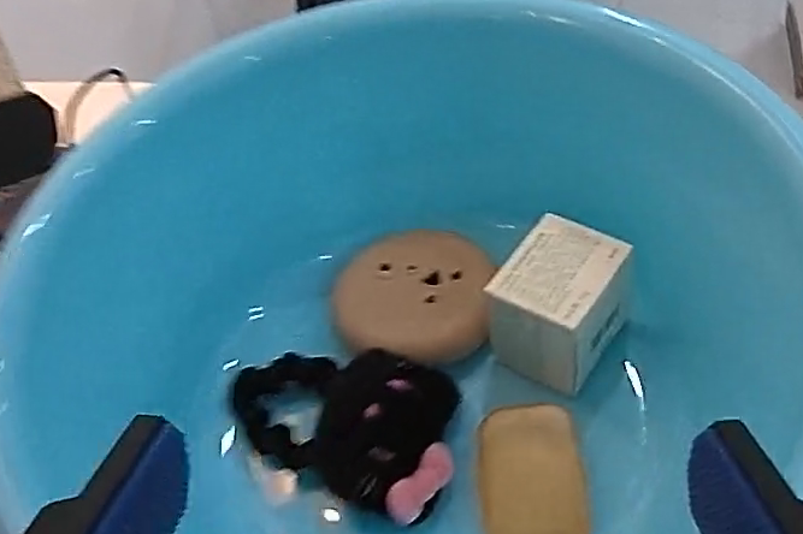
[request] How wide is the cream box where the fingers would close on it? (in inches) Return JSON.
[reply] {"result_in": 2.1}
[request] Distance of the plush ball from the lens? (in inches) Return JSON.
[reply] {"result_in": 10.7}
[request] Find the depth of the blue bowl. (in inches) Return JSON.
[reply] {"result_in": 8.9}
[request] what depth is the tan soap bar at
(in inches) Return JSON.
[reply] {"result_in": 10.7}
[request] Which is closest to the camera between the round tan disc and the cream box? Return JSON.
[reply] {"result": "cream box"}
